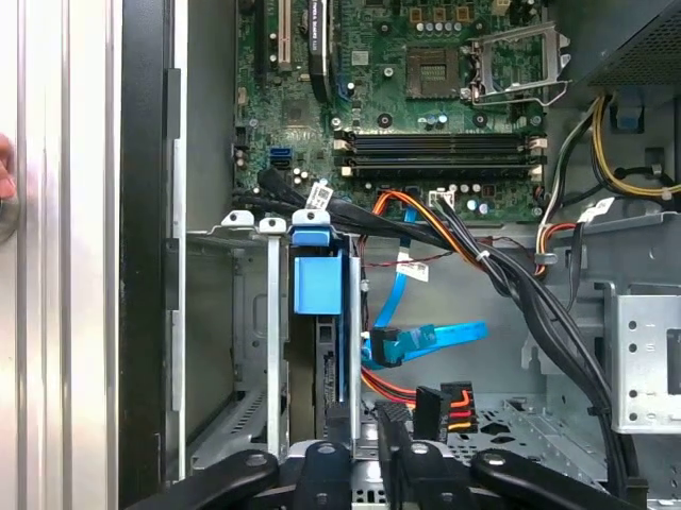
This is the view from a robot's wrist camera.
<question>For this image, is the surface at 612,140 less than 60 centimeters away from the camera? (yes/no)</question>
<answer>Yes</answer>
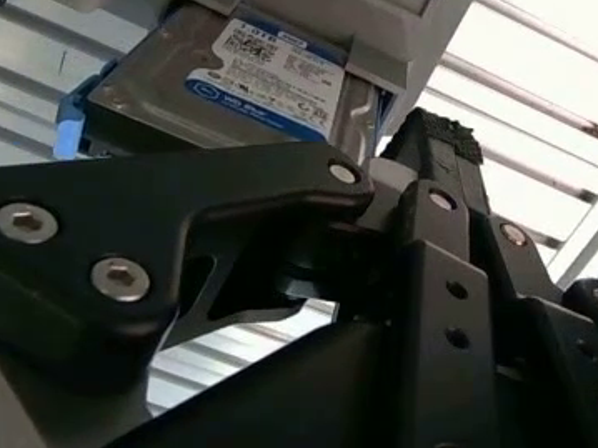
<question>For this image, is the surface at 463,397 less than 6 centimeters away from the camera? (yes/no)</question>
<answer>No</answer>
